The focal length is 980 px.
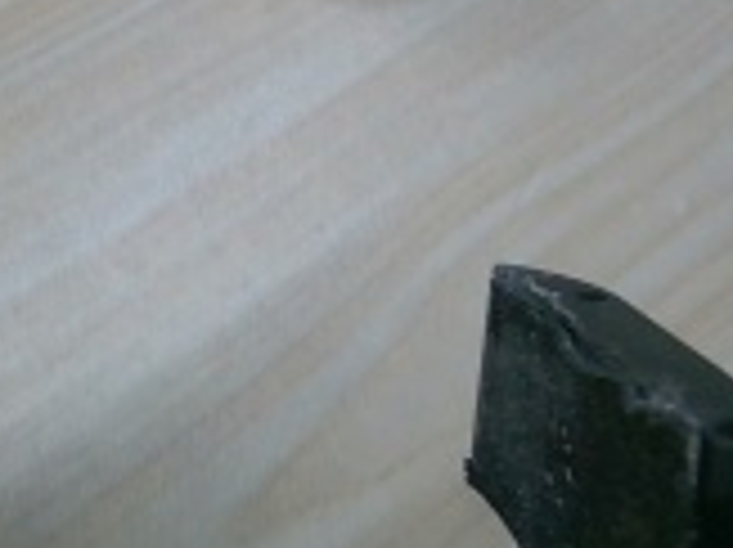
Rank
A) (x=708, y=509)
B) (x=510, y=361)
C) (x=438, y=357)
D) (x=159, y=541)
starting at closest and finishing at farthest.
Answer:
(x=708, y=509) → (x=510, y=361) → (x=159, y=541) → (x=438, y=357)

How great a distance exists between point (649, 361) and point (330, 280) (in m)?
0.066

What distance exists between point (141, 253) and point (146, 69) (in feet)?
0.101

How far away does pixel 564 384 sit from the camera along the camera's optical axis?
0.090 meters

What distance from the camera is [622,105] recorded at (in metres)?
0.173

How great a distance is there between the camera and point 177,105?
148 millimetres

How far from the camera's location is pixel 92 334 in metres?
0.130

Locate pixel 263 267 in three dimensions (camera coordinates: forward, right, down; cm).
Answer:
(14.2, -1.5, -0.1)

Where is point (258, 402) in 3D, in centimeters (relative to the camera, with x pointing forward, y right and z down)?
(13.4, -1.5, 1.7)

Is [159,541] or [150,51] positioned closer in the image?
[159,541]

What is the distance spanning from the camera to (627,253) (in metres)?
0.165

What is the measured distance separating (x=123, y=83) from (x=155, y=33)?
11 mm

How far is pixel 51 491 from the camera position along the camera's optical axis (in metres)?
0.120

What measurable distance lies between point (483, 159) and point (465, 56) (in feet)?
0.059

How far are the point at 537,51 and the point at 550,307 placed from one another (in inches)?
3.44

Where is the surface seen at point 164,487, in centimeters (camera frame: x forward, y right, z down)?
(12.5, -2.6, 2.8)

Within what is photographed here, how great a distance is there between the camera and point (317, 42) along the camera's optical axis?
0.520 feet

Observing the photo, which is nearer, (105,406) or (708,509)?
(708,509)

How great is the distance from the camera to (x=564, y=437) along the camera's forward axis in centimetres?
9.1

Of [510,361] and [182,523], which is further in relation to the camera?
[182,523]

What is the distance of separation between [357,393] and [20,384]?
0.046 meters

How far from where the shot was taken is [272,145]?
0.494 feet

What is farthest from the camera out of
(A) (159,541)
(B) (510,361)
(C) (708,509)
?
(A) (159,541)
